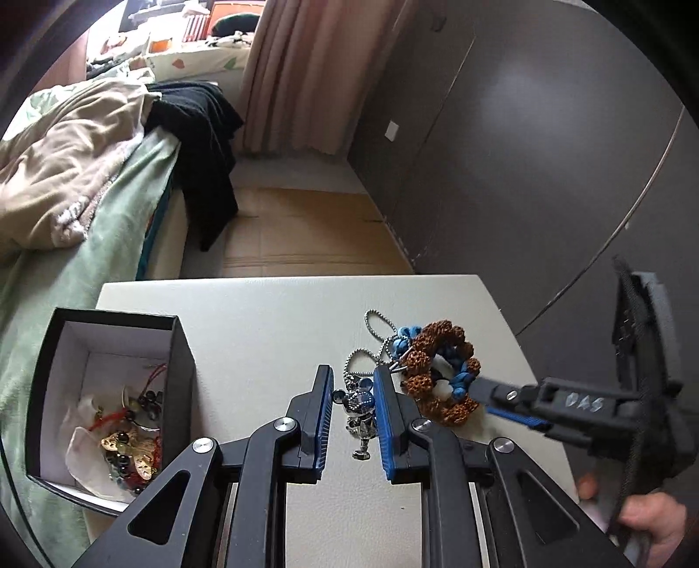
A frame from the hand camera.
[request] Which is at a greater distance from the camera, the point at column 267, row 499 or the point at column 201, row 237?
[reply] point at column 201, row 237
[request] Report the depth value at the point at column 313, row 348. Answer in cm. Just the number.
[reply] 21
[request] Please give distance of the point at column 238, row 260 from the point at column 201, row 237. Answer in cm. Just the number.
[reply] 17
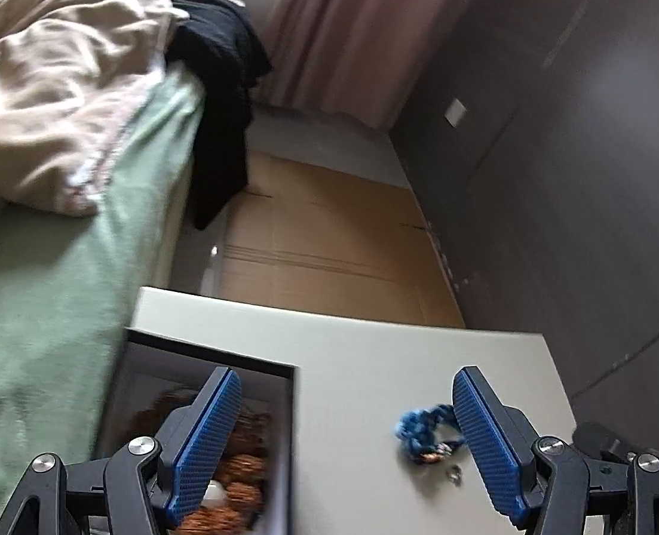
[request] Which is at a greater distance from the camera, the point at column 63, row 224 or the point at column 585, row 73?
[reply] point at column 585, row 73
[request] Report the depth value at the point at column 459, row 487. Answer in cm. Just the number.
[reply] 24
[request] Please give distance of the point at column 63, row 224 from the point at column 459, row 487. Answer in cm. Just the number.
[reply] 40
